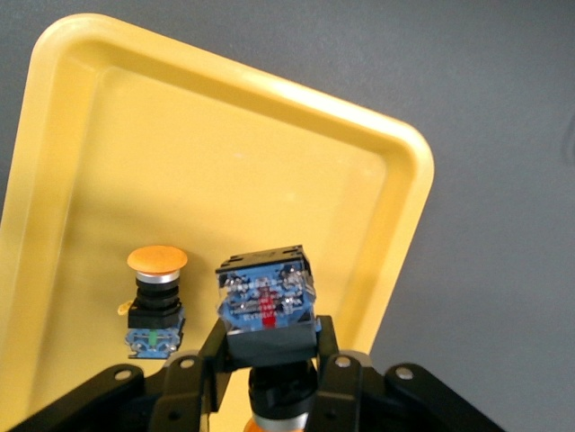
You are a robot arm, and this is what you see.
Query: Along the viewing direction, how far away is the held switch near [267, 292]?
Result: 13.7 centimetres
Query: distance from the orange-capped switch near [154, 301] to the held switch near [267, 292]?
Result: 13.4 centimetres
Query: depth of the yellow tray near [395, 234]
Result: 25.4 centimetres
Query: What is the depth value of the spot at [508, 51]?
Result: 26.8 centimetres
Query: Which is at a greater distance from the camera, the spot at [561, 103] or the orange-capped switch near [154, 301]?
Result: the spot at [561, 103]
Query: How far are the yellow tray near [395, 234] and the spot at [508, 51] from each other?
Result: 17.0 centimetres
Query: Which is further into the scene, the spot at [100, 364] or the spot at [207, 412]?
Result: the spot at [100, 364]
